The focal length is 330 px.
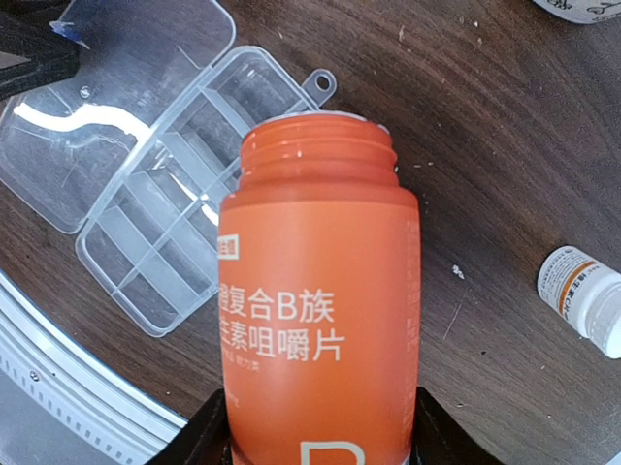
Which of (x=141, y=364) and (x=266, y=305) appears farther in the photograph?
(x=141, y=364)

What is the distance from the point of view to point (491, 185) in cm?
13.1

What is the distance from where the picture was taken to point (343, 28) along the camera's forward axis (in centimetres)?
11.5

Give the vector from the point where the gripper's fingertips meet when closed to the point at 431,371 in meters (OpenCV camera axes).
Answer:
(0.062, 0.023, 0.069)

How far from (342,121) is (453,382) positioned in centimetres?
16.3

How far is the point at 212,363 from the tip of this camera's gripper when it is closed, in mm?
99

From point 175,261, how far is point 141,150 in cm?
5.5

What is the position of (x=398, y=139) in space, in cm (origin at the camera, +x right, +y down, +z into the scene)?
(3.4, -3.7, 12.8)

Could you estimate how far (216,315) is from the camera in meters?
0.157

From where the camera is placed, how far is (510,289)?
0.475 ft

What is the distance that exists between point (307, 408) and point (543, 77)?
15.9 cm

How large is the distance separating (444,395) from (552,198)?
0.125m

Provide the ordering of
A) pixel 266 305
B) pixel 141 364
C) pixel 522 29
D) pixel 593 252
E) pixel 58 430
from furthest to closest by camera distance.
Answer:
1. pixel 58 430
2. pixel 141 364
3. pixel 593 252
4. pixel 522 29
5. pixel 266 305

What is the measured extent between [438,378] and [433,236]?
0.085 m

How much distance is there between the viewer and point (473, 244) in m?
0.139

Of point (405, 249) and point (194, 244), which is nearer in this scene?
point (405, 249)

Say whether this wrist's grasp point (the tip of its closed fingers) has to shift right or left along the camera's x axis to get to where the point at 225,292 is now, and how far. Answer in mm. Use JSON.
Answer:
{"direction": "left", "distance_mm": 21}

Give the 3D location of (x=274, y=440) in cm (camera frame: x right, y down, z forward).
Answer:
(-0.9, 4.4, 5.9)

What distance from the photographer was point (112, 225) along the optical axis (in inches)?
5.72

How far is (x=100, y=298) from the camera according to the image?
162 millimetres

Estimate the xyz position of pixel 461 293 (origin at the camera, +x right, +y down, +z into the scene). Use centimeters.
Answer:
(7.1, 3.0, 14.7)

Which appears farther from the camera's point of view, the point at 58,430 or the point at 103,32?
the point at 58,430

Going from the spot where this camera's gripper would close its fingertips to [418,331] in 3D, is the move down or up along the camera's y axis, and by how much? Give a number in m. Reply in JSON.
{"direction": "up", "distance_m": 0.031}

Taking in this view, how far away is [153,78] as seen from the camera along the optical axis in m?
0.124

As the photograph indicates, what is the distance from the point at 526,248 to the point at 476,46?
0.097 metres

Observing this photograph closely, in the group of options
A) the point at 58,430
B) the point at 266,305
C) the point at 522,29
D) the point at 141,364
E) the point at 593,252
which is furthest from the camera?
the point at 58,430

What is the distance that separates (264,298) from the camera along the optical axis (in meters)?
0.062
